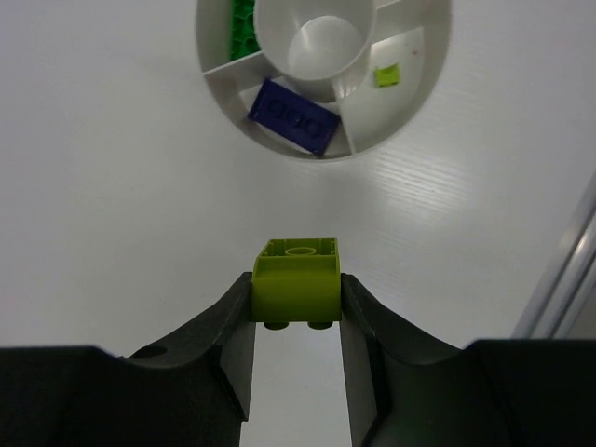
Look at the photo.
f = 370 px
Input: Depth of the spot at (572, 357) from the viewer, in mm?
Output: approximately 34 mm
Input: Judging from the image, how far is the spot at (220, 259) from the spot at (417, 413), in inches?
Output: approximately 11.8 in
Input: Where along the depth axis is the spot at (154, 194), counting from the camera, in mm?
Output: approximately 336 mm
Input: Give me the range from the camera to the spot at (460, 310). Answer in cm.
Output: approximately 32.3 cm
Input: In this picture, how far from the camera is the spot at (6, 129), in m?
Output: approximately 0.341 m
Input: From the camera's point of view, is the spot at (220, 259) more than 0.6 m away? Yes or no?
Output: no
